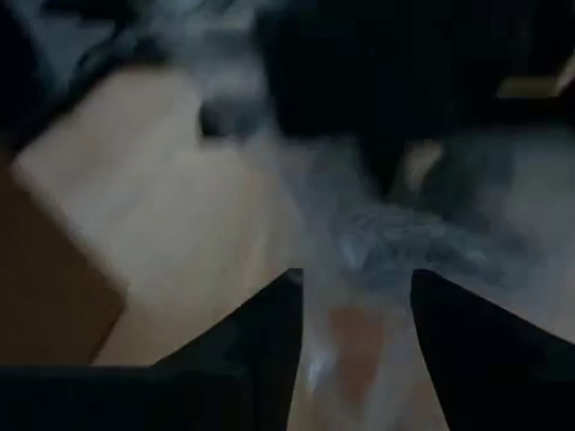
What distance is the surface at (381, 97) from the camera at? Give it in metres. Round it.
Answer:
about 0.10 m
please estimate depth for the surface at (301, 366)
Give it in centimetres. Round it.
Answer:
about 24 cm
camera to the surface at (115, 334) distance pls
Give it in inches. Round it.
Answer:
about 11 in
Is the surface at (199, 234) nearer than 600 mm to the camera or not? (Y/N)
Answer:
Y
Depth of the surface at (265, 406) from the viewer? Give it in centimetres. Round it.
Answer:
about 7 cm
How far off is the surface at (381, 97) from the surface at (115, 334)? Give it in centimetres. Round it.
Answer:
about 26 cm
